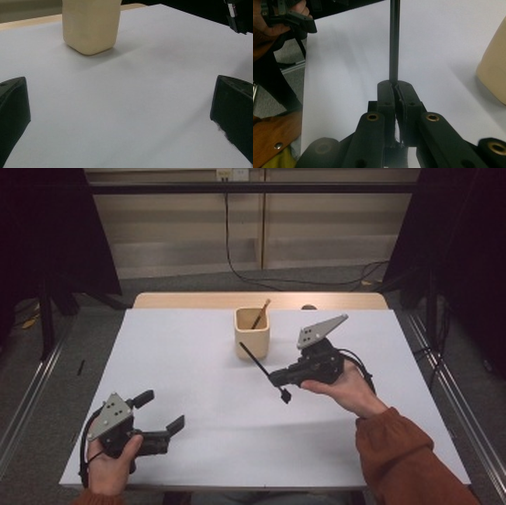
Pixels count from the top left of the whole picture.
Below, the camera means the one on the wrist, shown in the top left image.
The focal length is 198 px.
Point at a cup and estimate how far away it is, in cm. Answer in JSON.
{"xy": [91, 17], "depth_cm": 30.6}
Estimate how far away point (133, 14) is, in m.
0.583
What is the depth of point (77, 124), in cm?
22.1
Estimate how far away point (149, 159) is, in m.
0.192
